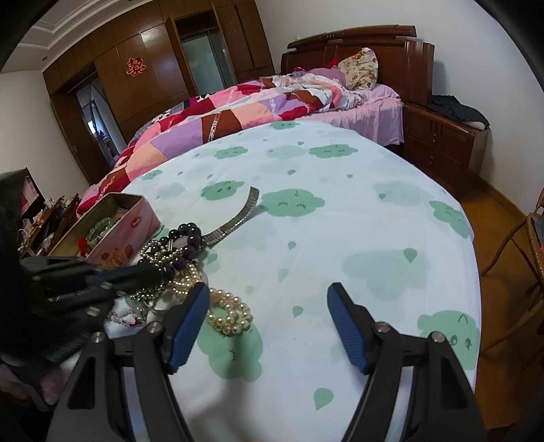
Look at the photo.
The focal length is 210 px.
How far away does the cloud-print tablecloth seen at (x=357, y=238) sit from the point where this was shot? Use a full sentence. The estimated depth of the cloud-print tablecloth seen at (x=357, y=238) from the camera is 0.162 metres.
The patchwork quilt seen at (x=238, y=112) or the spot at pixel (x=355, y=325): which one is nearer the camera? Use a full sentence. In the depth comparison of the patchwork quilt seen at (x=238, y=112) and the spot at pixel (x=355, y=325), the closer one is the spot at pixel (x=355, y=325).
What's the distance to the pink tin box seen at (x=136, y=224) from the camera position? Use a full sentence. Measured from the camera, the pink tin box seen at (x=136, y=224) is 0.229 metres away.
